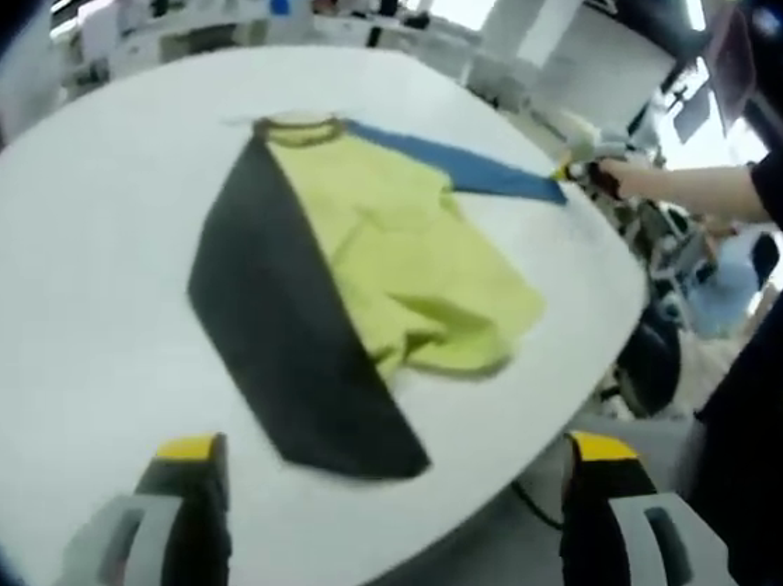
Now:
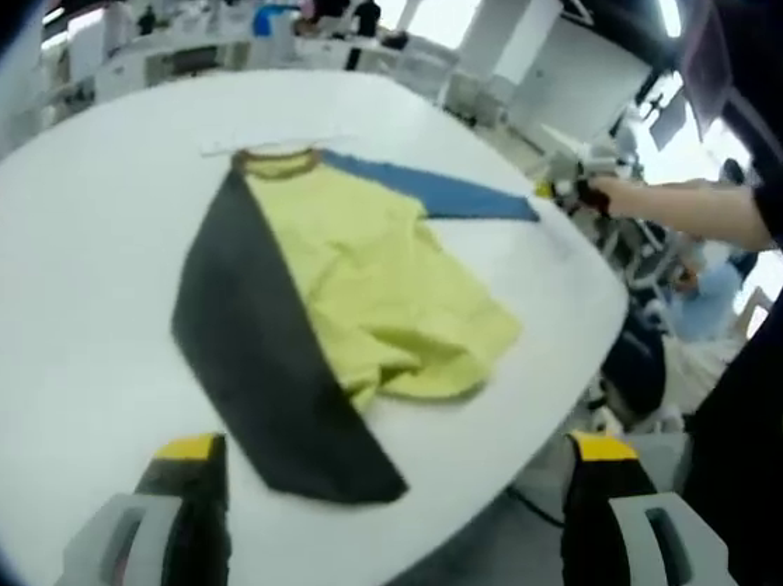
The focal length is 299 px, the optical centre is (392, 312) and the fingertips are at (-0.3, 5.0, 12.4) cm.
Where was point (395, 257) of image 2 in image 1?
[420, 225]
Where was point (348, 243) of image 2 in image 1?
[372, 210]
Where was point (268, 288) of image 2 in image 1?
[292, 249]
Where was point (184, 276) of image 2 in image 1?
[203, 241]
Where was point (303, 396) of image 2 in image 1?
[328, 360]
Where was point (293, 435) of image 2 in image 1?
[314, 404]
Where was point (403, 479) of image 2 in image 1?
[425, 453]
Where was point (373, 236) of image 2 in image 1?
[398, 204]
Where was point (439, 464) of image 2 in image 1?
[463, 439]
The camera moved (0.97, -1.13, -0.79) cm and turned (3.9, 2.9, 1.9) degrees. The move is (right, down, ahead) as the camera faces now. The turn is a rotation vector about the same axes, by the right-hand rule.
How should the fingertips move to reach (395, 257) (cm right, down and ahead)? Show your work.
Match in image 1: (420, 225)
Lens distortion: too large to triangulate
Depth by eye: about 32.2 cm
Right of the camera = (x - centre x) * depth / focal length = (395 - 392) * 32.2 / 299 = 0.3 cm
Down from the camera = (y - centre y) * depth / focal length = (257 - 312) * 32.2 / 299 = -5.9 cm
From the fingertips = (right, down, depth) - fingertips = (0.3, -5.9, 32.2) - (-0.3, 5.0, 12.4) = (0.6, -10.9, 19.8) cm
Between the fingers? no
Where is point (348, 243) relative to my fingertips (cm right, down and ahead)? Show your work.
Match in image 1: (372, 210)
Lens distortion: too large to triangulate
Depth by eye: about 32.3 cm
Right of the camera: about -4.9 cm
Down from the camera: about -7.7 cm
From the fingertips = (right, down, depth) - fingertips = (-4.9, -7.7, 32.3) - (-0.3, 5.0, 12.4) = (-4.6, -12.7, 19.9) cm
Between the fingers? no
